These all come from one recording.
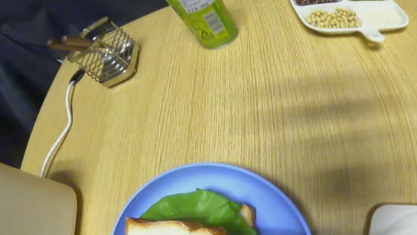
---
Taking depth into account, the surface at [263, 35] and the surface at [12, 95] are 0.895 m apart.
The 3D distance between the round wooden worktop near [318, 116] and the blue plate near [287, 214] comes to 0.119 m.
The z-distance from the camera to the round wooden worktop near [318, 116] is 0.239 m.
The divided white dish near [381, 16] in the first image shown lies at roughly 0.252 m from the camera.
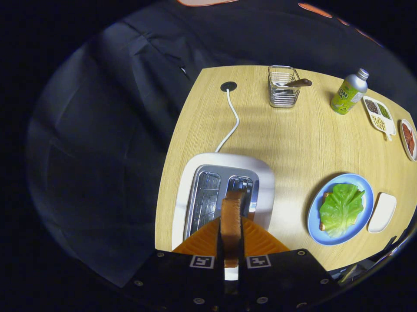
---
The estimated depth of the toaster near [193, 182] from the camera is 0.191 m.
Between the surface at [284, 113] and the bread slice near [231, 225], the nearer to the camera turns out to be the bread slice near [231, 225].
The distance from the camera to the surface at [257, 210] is 0.147 m.
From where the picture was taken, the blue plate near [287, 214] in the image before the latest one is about 0.178 m away.
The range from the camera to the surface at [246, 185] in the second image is 0.163 m.
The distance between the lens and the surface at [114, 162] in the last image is 0.516 m.
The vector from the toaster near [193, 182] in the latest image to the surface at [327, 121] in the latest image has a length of 0.383 m.
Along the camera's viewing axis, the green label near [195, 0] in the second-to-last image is 0.276 m out.
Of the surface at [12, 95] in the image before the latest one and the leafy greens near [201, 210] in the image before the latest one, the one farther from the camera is the surface at [12, 95] in the image before the latest one.
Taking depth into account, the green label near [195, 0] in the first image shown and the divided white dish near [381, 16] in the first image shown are 0.246 m apart.
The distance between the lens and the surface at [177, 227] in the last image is 0.182 m.
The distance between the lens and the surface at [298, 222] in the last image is 0.244 m.
